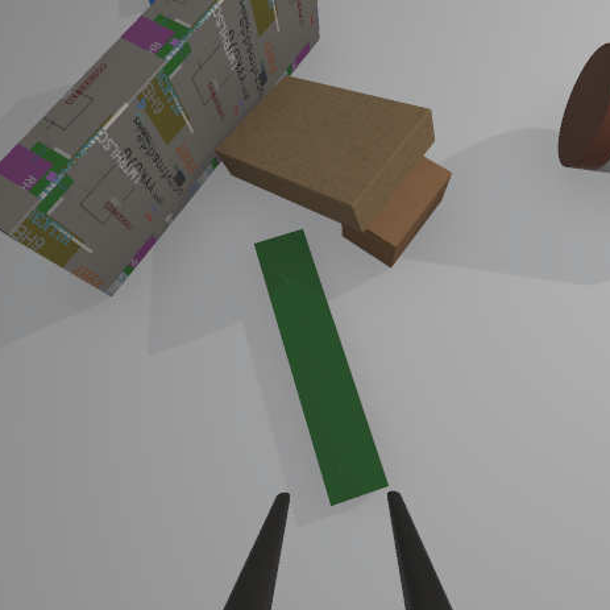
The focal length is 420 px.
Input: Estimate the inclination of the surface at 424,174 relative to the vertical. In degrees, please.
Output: Around 90 degrees
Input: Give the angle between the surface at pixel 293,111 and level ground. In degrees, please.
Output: Around 19 degrees
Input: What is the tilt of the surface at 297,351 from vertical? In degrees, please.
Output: Around 90 degrees
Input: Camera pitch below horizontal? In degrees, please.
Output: Around 71 degrees
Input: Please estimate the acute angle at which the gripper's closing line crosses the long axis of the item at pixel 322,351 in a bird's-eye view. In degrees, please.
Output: Around 73 degrees
